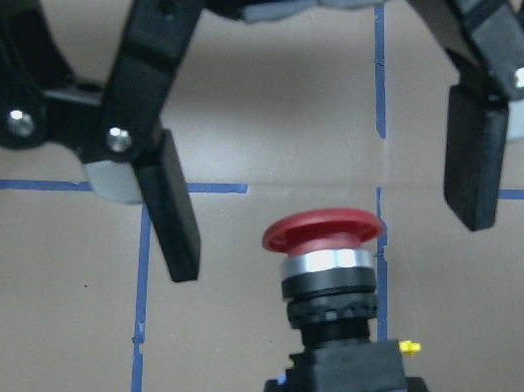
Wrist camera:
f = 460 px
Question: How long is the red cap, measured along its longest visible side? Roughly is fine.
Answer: 4 centimetres.

